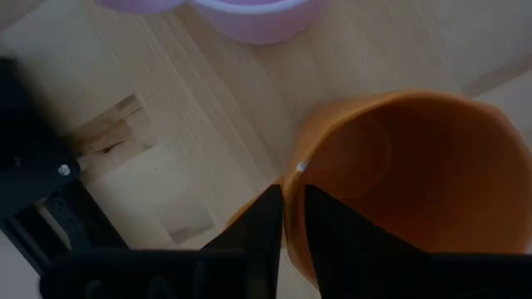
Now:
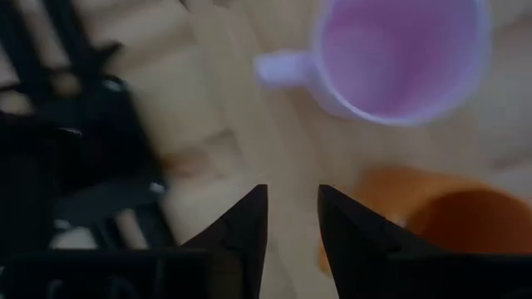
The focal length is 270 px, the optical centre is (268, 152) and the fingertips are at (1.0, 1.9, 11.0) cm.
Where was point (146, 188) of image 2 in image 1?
[55, 173]
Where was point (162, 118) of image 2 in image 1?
[60, 85]
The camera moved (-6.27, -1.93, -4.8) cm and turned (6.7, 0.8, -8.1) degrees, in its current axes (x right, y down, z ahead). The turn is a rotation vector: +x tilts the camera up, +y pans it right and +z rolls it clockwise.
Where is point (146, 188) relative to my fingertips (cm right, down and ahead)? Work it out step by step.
Same point in image 1: (55, 173)
Lens distortion: small
Corrected for the turn = (55, 173) rotated by (-6.7, -0.8, 8.1) degrees = (44, 174)
Shift in x = 44 - 146 = -102 px
Pixels from centre = 44 - 268 = -224 px
Depth = (focal length × move right - pixels from centre × move ahead) / shift = (270 × (-6.27) - (-224) × (-4.8)) / (-102) = (-1692.9 - 1075.2) / (-102) = -2768.1 / (-102) = 27.1 cm
Right of the camera = (x - centre x) × depth / focal length = (146 - 268) × 27.1 / 270 = -12.2 cm
Down from the camera = (y - centre y) × depth / focal length = (188 - 152) × 27.1 / 270 = 3.6 cm
Offset = (right, down, depth) - fingertips = (-12.2, 3.6, 27.1) - (1.0, 1.9, 11.0) = (-13.2, 1.7, 16.1) cm
Is that point where the fingertips would close? no
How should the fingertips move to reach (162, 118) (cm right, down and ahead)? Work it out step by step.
Same point in image 1: (60, 85)
Lens distortion: small
Corrected for the turn = (60, 85) rotated by (-6.7, -0.8, 8.1) degrees = (69, 89)
Shift in x = 69 - 162 = -93 px
Pixels from centre = 69 - 268 = -199 px
Depth = (focal length × move right - pixels from centre × move ahead) / shift = (270 × (-6.27) - (-199) × (-4.8)) / (-93) = (-1692.9 - 955.2) / (-93) = -2648.1 / (-93) = 28.5 cm
Right of the camera = (x - centre x) × depth / focal length = (162 - 268) × 28.5 / 270 = -11.2 cm
Down from the camera = (y - centre y) × depth / focal length = (118 - 152) × 28.5 / 270 = -3.6 cm
Offset = (right, down, depth) - fingertips = (-11.2, -3.6, 28.5) - (1.0, 1.9, 11.0) = (-12.2, -5.5, 17.5) cm
Is that point where the fingertips would close? no
